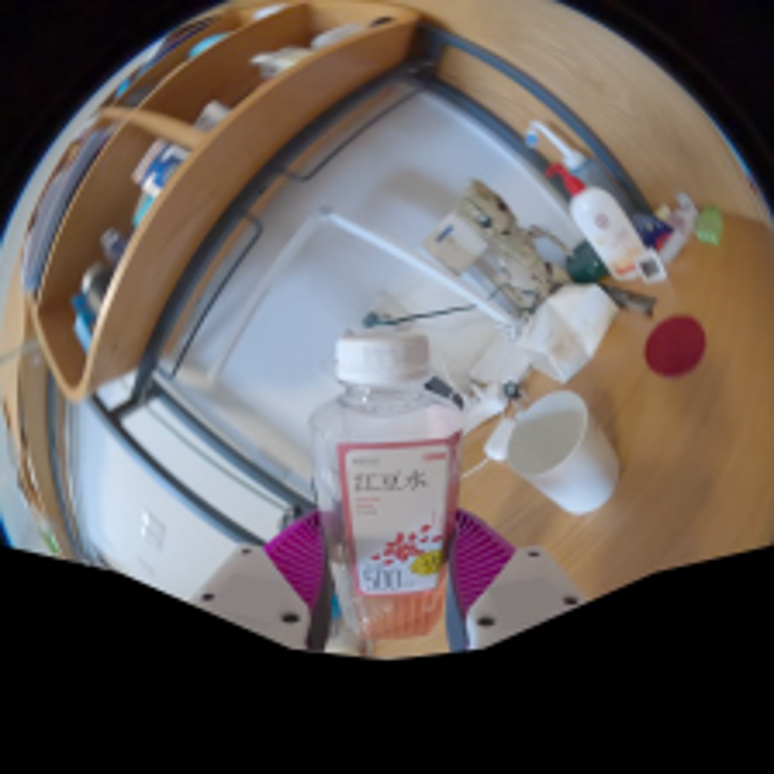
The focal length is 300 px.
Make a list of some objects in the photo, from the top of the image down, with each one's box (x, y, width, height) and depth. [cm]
- white tissue box: [425, 214, 62, 59]; 43.8 cm
- green plastic object: [567, 242, 41, 41]; 37.7 cm
- white tissue box: [518, 283, 101, 101]; 31.3 cm
- white mug: [508, 390, 111, 125]; 21.6 cm

